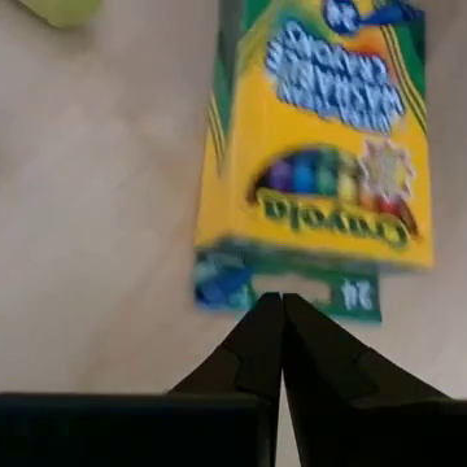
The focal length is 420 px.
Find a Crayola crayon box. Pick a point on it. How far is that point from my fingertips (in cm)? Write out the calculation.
Where the fingertips would meet: at (277, 311), depth ≈ 11.0 cm
Crayola crayon box: at (319, 143), depth ≈ 12.5 cm
Forward = object depth − fingertip depth = 12.5 − 11.0 = 1.5 cm
Right of the fingertips ≈ 1.4 cm
Down from the fingertips ≈ -4.7 cm
Straight-line distance = √(forward² + right² + down²) = √(1.5² + 1.4² + (-4.7)²) = 5.1 cm
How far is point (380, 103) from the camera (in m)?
0.136
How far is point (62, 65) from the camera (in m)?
0.129
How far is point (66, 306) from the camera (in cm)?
11.8
